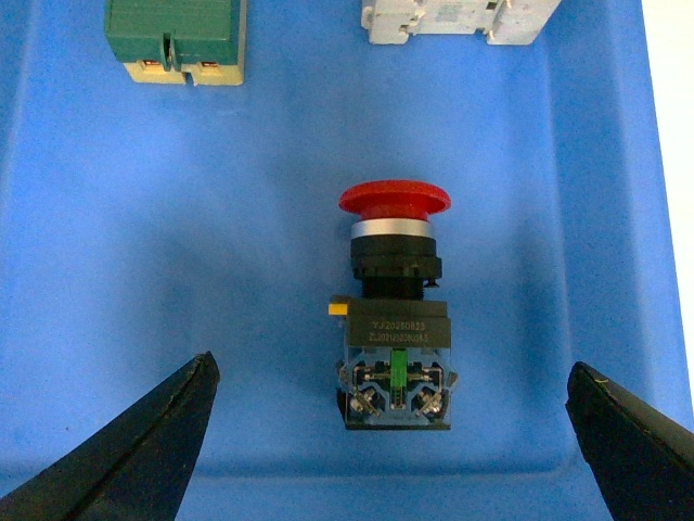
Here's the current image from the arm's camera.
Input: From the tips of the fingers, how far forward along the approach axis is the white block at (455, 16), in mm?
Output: 123 millimetres.
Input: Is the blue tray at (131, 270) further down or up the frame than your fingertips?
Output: Up.
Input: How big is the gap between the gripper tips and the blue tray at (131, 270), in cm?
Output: 10.8 centimetres.
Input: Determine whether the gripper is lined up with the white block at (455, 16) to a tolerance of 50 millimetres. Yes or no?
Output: No.
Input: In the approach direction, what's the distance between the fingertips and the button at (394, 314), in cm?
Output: 2.8 centimetres.
